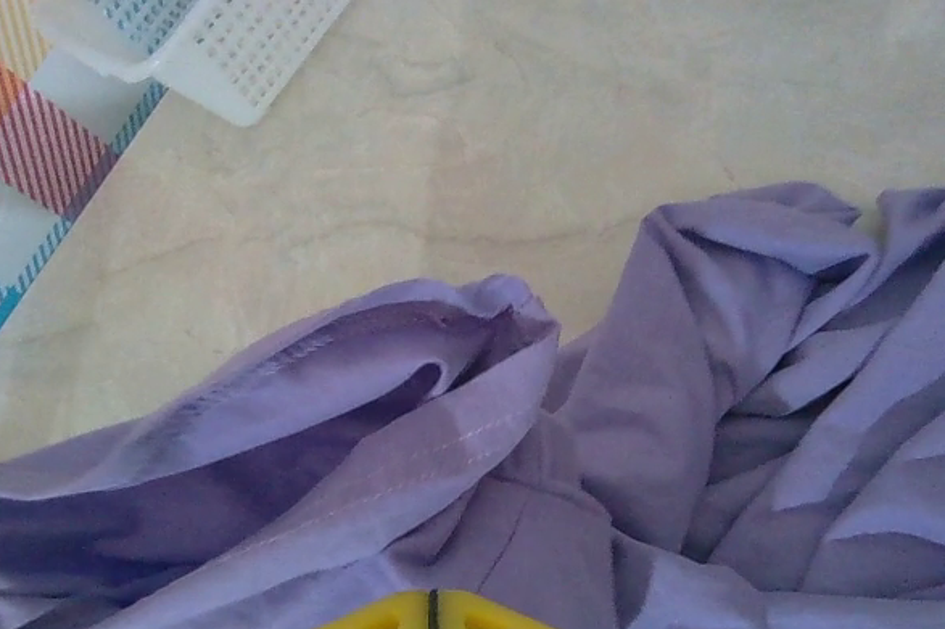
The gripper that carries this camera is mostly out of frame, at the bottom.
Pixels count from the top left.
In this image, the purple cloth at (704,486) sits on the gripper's right.
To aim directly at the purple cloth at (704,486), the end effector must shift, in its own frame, down.
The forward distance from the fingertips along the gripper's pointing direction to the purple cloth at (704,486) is 13.6 centimetres.
